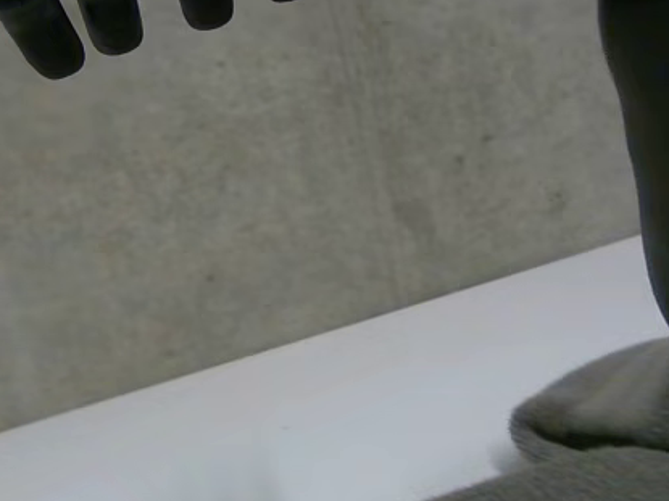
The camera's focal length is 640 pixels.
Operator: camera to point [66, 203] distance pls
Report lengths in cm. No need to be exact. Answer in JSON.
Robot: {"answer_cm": 64}
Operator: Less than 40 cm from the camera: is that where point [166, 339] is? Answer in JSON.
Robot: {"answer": false}
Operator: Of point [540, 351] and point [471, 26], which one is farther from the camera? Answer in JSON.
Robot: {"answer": "point [471, 26]"}
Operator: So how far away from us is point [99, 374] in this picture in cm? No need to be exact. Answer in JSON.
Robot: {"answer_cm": 68}
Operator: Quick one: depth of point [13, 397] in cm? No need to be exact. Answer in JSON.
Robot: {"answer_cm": 67}
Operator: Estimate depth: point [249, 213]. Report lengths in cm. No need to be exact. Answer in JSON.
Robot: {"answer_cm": 68}
